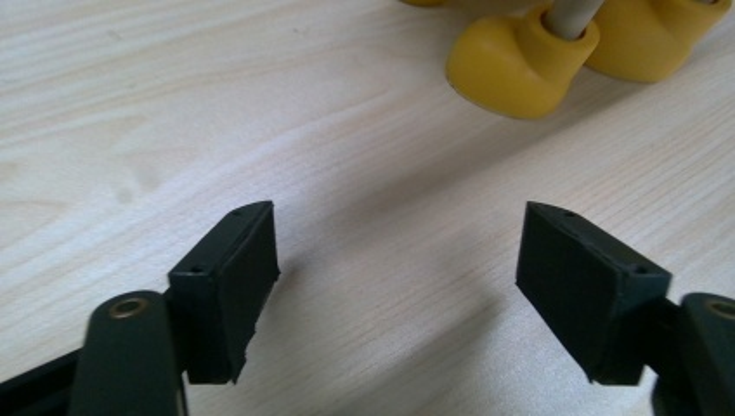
> Depth-wise, point [468, 312] or point [675, 207]: which comes first?
A: point [468, 312]
B: point [675, 207]
A
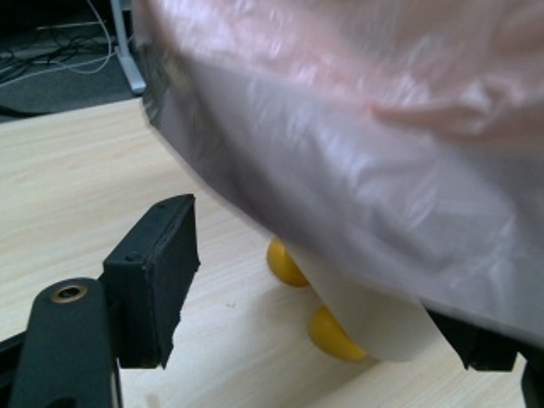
> Depth-wise, point [223, 274] or point [77, 56]: which comes first?
A: point [223, 274]
B: point [77, 56]
A
